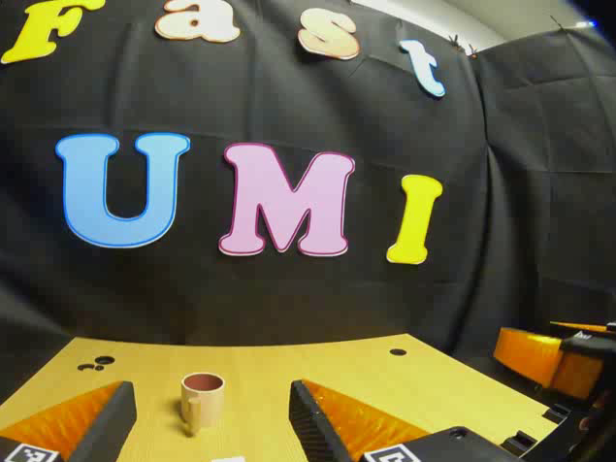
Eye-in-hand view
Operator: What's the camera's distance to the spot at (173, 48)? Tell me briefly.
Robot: The camera is separated from the spot at (173, 48) by 624 mm.
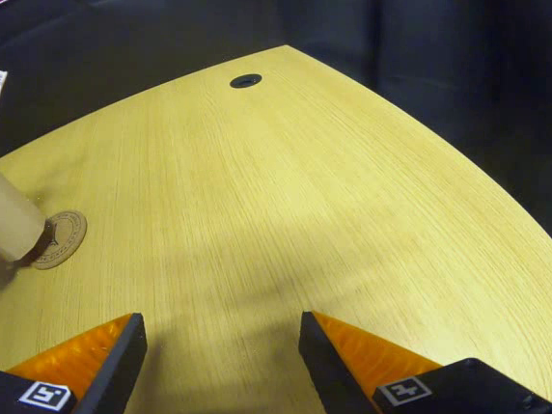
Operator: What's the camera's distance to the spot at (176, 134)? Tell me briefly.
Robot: The camera is separated from the spot at (176, 134) by 385 mm.
